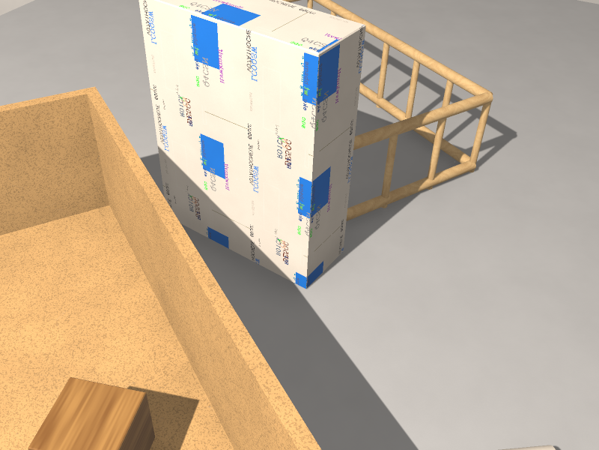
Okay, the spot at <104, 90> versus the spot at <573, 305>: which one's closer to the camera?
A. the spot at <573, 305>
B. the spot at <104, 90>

A. the spot at <573, 305>

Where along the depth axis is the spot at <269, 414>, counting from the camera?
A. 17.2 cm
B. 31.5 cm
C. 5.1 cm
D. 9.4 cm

B. 31.5 cm

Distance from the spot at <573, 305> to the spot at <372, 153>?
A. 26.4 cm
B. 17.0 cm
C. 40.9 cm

A. 26.4 cm

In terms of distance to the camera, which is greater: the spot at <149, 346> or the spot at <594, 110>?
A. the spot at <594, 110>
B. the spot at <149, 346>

A. the spot at <594, 110>

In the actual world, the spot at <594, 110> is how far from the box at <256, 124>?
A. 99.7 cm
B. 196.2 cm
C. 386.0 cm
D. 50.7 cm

D. 50.7 cm

